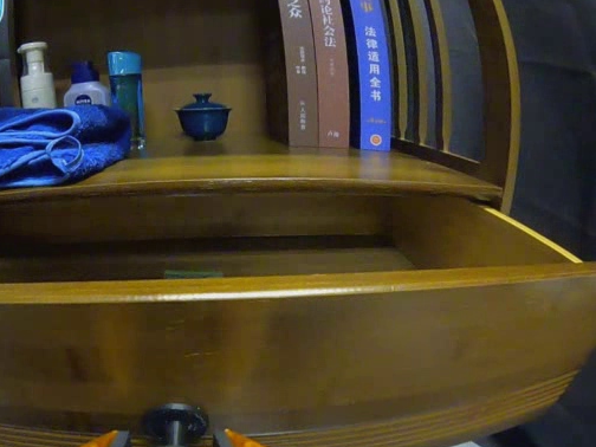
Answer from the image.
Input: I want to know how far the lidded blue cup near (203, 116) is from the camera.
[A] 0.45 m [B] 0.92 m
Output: A
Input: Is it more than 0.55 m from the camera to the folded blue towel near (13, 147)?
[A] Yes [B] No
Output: B
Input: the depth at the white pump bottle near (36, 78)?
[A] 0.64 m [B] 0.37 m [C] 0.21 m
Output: B
